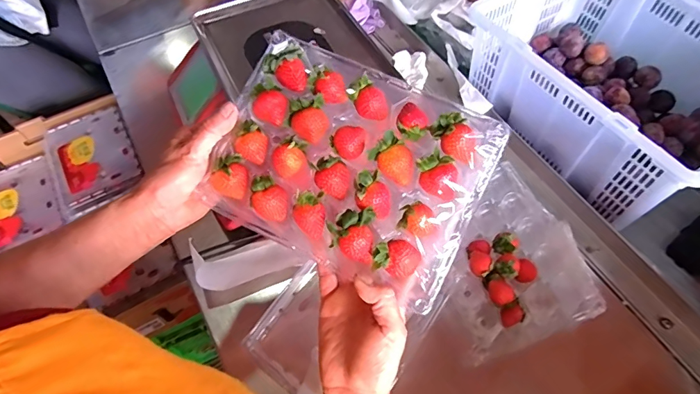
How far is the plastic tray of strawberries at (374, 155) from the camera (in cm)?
38.1
